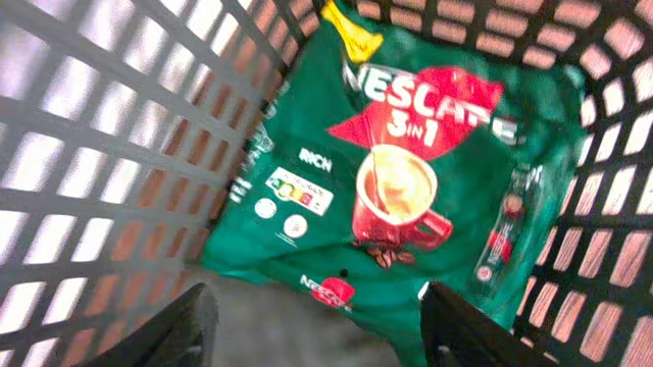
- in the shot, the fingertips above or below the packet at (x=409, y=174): below
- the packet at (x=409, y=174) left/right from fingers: right: 5.1 cm
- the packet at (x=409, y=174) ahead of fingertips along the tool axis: 11.8 cm
